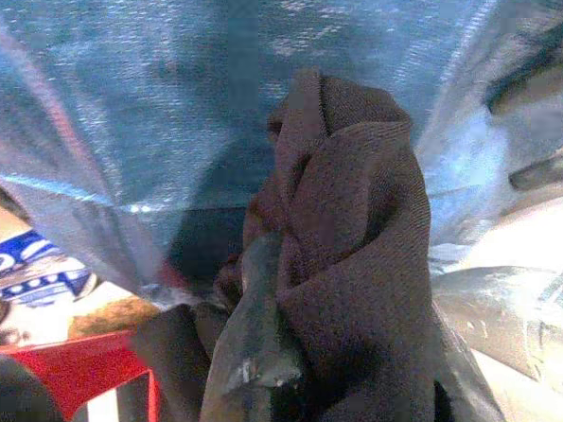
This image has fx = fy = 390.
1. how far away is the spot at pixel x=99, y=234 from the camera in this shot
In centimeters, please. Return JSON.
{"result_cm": 35.9}
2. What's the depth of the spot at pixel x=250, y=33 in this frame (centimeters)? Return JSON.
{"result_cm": 19.1}
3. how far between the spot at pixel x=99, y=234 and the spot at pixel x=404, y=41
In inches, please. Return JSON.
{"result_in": 11.9}
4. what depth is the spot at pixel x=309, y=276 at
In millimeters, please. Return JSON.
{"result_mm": 63}
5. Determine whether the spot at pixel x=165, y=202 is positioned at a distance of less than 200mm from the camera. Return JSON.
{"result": false}
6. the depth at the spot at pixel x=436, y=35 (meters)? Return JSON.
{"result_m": 0.216}
